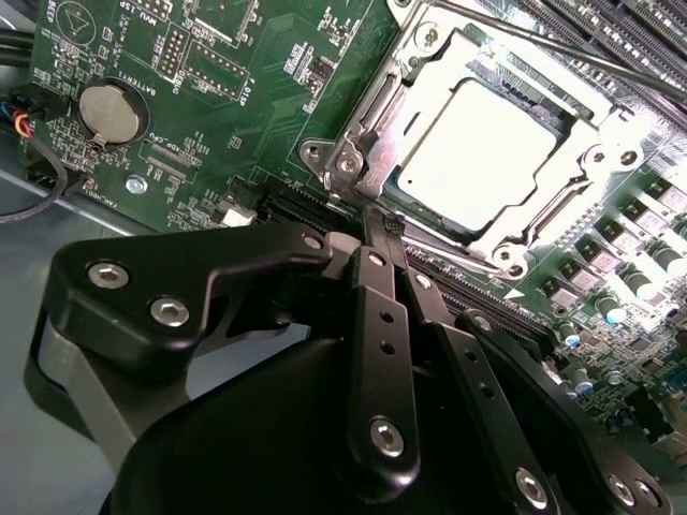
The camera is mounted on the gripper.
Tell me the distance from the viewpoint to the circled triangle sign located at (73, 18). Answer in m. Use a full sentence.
From where the picture was taken, the circled triangle sign located at (73, 18) is about 0.133 m away.
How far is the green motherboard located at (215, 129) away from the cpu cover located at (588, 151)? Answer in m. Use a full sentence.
A straight line from the green motherboard located at (215, 129) to the cpu cover located at (588, 151) would be 0.127 m long.
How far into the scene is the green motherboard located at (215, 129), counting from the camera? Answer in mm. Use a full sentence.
From the lens, the green motherboard located at (215, 129) is about 149 mm away.
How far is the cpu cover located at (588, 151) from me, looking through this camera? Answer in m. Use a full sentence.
Measured from the camera, the cpu cover located at (588, 151) is 0.139 m away.
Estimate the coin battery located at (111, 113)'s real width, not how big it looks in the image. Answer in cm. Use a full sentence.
The width across the coin battery located at (111, 113) works out to 2.4 cm.
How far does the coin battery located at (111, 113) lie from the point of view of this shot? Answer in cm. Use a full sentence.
The coin battery located at (111, 113) is at a depth of 14.2 cm.
